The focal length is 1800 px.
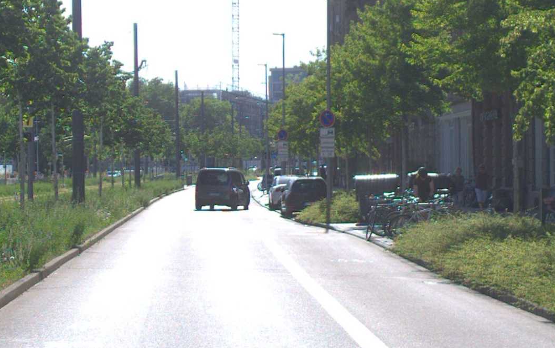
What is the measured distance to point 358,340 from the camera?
56.6 ft

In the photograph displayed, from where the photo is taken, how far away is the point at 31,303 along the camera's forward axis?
20957 millimetres

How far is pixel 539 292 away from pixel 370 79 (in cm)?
3534

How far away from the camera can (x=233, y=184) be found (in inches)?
3025

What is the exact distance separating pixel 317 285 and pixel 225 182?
51239 mm

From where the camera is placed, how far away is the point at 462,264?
28.4 metres

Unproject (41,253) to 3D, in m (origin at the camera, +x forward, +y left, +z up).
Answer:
(25.90, 3.42, -1.14)

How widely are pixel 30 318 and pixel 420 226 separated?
21.7 metres

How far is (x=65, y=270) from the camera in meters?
26.9

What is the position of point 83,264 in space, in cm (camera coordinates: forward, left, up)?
(2926, 318, -146)

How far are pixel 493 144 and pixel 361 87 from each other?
284 inches

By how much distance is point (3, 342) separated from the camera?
1619cm

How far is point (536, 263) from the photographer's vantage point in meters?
24.1

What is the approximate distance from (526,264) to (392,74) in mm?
32181

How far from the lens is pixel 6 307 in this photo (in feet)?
62.6

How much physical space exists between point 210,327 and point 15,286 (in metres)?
4.08

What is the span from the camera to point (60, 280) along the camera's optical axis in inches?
989

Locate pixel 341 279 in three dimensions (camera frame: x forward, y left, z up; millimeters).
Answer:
(27445, -982, -1599)
